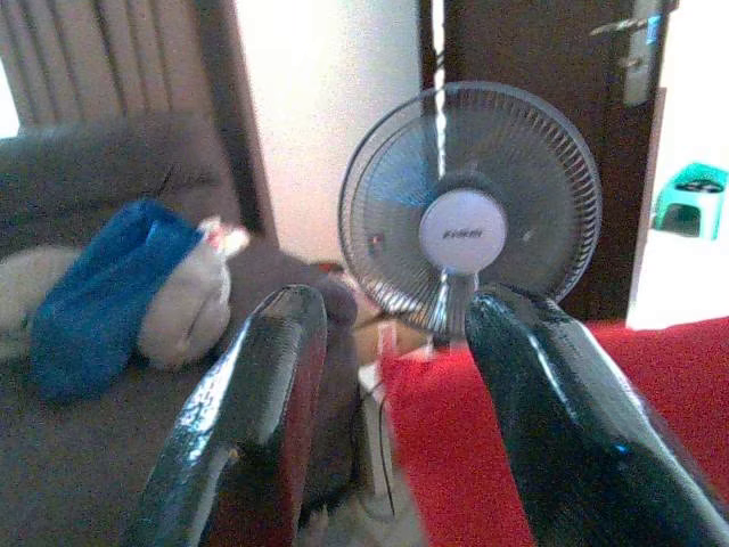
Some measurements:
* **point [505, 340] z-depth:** 8.3 cm
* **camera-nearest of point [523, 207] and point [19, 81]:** point [523, 207]
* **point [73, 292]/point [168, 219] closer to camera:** point [73, 292]
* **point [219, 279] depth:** 92.8 cm
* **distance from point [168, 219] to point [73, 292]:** 22.8 cm
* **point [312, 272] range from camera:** 97.7 cm
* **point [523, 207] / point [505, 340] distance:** 56.8 cm
